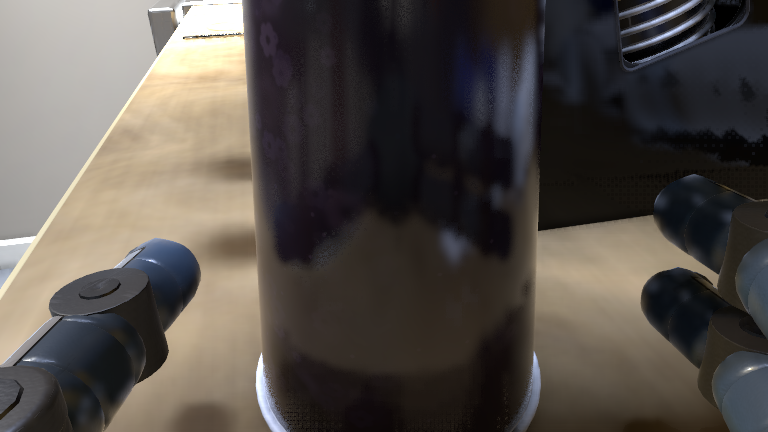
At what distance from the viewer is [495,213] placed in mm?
113

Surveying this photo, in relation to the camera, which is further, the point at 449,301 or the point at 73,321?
the point at 449,301

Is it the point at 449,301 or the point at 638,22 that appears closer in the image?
the point at 449,301

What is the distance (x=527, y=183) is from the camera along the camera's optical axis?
0.390 ft

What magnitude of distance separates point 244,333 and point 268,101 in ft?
0.34

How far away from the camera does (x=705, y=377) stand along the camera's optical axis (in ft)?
0.35

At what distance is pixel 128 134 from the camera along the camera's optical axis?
1.219 ft

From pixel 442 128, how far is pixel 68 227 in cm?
22.7

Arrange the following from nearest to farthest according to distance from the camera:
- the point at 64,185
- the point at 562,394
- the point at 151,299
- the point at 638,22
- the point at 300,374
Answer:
the point at 151,299 → the point at 300,374 → the point at 562,394 → the point at 638,22 → the point at 64,185

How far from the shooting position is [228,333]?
0.19 meters

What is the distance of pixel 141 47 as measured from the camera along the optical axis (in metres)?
1.56

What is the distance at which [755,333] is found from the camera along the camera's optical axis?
100 millimetres

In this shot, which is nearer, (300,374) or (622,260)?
(300,374)

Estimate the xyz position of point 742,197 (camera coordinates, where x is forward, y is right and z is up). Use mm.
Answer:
(103, 69, 4)

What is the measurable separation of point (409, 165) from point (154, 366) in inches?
2.63

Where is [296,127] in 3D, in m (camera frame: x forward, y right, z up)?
(0.105, -0.017, 0.017)

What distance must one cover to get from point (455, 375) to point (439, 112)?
0.06 metres

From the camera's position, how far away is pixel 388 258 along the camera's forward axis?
11.0cm

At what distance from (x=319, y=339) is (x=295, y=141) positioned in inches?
1.85

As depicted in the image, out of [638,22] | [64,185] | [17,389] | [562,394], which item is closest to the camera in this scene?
[17,389]

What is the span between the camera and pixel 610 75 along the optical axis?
21.5 cm

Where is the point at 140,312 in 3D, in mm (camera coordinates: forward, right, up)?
(105, -48, -19)

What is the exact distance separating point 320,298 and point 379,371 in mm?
22
